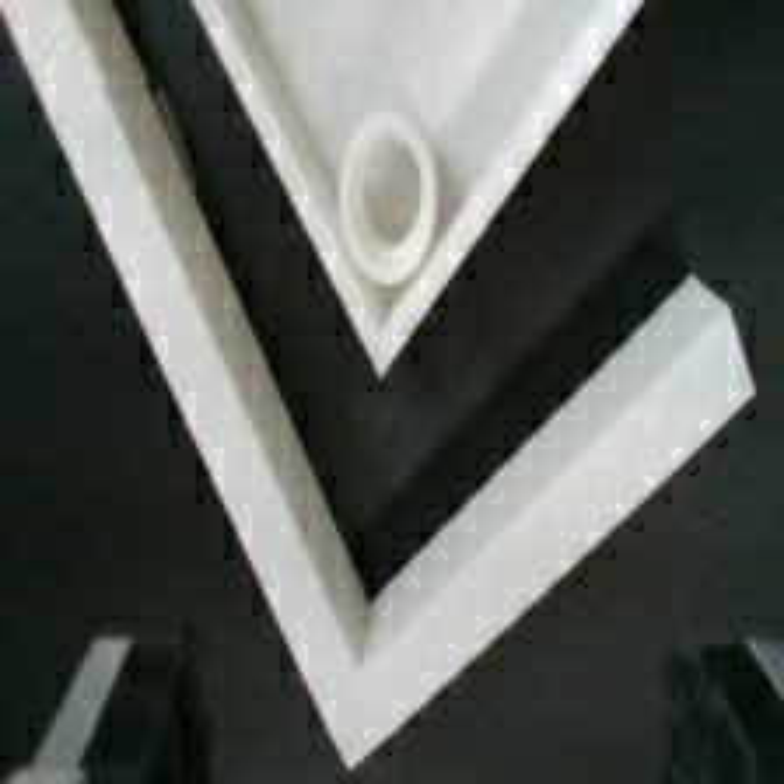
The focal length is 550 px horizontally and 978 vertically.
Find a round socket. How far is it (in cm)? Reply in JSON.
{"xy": [386, 183], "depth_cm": 21.0}
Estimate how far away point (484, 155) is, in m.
0.206
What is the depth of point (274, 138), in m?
0.185
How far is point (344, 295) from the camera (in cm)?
19.2
